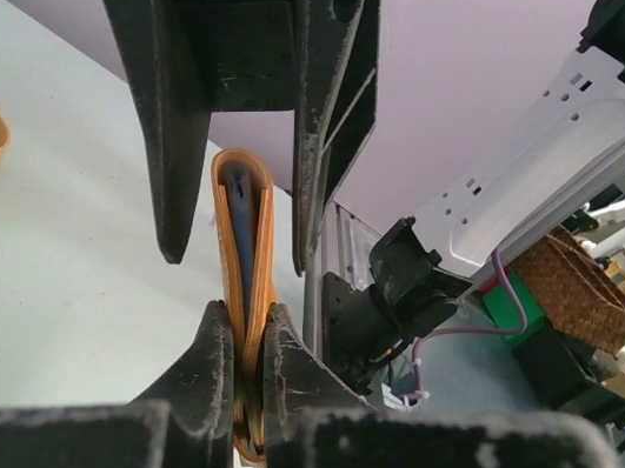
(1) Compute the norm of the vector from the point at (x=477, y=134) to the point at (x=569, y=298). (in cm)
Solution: roughly 28.8 centimeters
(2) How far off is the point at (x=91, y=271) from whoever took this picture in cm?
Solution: roughly 38.1 centimeters
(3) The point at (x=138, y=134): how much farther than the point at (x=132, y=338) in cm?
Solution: roughly 20.7 centimeters
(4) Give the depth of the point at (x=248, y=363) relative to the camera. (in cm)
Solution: roughly 9.4 centimeters
